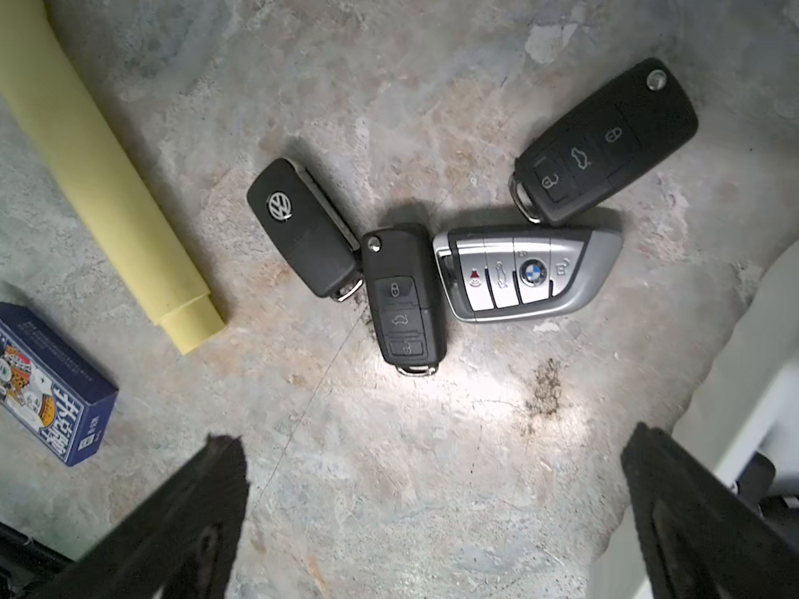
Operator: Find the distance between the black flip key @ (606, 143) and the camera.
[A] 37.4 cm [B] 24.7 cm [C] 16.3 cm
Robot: C
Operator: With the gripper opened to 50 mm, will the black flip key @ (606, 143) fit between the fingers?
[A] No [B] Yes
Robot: B
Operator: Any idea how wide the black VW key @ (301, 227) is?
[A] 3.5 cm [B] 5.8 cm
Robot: A
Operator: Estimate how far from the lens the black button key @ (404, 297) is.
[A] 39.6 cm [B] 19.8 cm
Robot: B
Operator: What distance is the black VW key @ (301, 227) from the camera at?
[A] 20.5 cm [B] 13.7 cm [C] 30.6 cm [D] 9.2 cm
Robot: A
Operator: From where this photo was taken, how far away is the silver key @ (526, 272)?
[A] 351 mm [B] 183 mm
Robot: B
